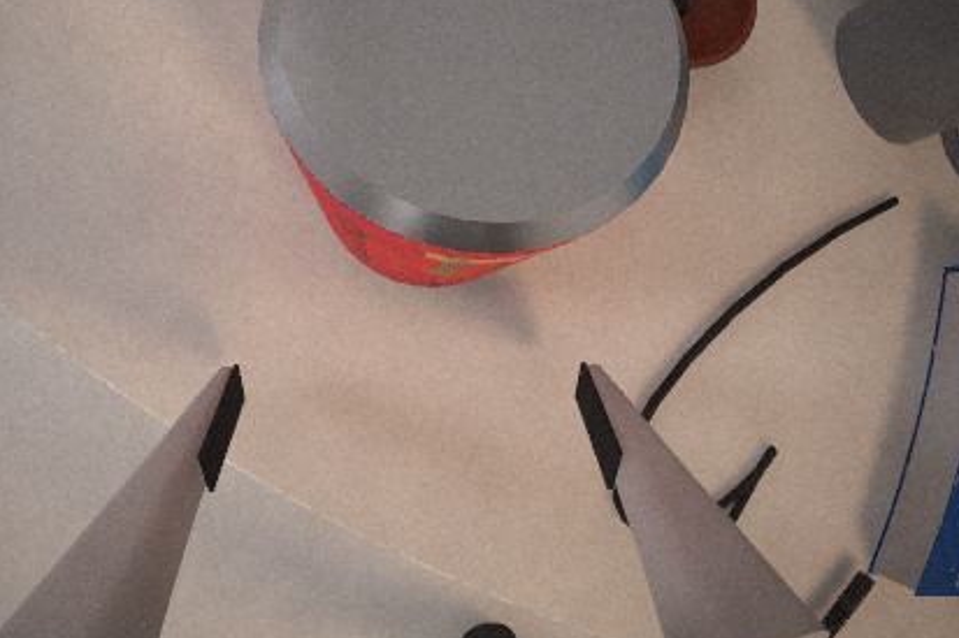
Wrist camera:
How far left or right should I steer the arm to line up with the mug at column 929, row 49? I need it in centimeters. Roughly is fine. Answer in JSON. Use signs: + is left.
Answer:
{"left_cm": -20}
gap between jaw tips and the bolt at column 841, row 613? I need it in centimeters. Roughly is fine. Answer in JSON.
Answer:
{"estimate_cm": 22}
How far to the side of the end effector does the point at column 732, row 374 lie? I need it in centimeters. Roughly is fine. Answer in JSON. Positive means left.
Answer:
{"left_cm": -12}
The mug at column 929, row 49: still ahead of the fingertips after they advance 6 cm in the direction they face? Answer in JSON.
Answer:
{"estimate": false}
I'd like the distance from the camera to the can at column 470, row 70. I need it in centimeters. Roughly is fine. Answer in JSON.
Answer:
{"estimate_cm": 9}
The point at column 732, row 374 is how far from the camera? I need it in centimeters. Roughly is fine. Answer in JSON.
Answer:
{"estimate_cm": 19}
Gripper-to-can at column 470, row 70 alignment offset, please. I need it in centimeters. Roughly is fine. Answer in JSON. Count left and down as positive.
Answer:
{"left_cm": -1, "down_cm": -10}
